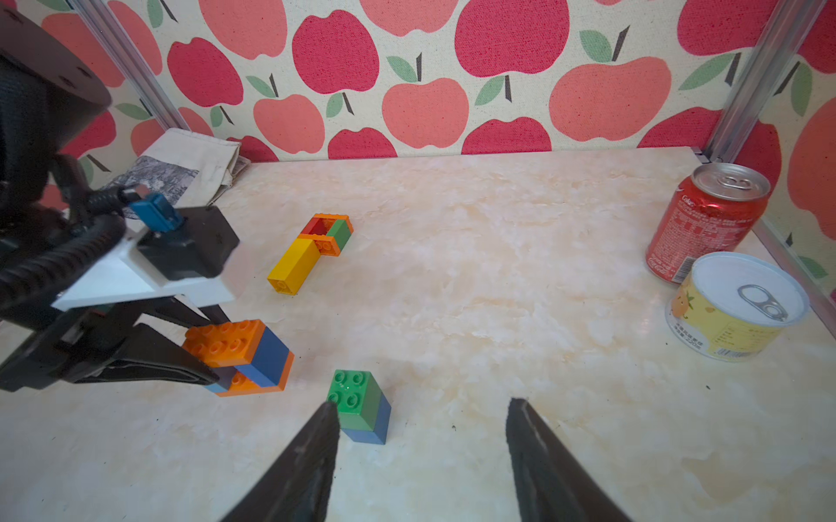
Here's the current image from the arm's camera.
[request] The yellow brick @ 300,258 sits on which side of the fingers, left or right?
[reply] Left, as far as I can tell.
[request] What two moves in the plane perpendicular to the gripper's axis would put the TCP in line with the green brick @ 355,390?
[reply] The sideways and vertical offset from the gripper's axis to the green brick @ 355,390 is 5.4 centimetres left and 11.2 centimetres down.
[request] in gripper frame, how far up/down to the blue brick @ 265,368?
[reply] For the arm to point straight at the blue brick @ 265,368, its up/down shift in the gripper frame is 9.7 centimetres down.
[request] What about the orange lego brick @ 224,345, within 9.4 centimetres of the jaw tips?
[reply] nope
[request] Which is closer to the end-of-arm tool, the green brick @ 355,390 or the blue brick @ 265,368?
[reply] closer: the green brick
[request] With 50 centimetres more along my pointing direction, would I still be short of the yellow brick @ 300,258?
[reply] nope
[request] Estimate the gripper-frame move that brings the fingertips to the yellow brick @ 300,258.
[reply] It's 17.7 centimetres left, 10.8 centimetres down and 31.2 centimetres forward.
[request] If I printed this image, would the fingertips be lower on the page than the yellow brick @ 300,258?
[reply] Yep.
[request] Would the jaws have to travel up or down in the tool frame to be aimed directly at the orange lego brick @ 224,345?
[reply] It's down.
